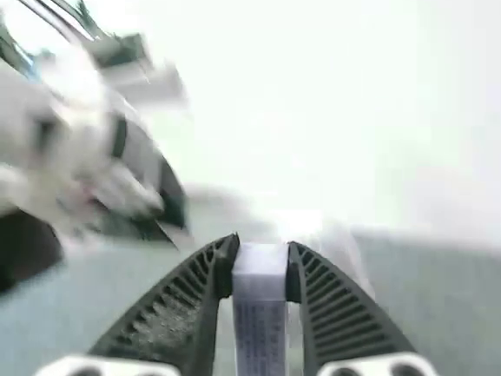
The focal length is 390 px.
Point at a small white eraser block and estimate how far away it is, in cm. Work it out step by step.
Location: (260, 293)
Edge pixels: (233, 309), (287, 309)
Span in pixels = 287 − 233 = 54 px
Actual span ≈ 1.7 cm
Distance = focal length × actual span ÷ span in pixels = 390 × 1.7 ÷ 54 = 12.3 cm
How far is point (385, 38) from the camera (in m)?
0.47
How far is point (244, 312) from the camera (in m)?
0.12
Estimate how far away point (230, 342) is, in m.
0.44
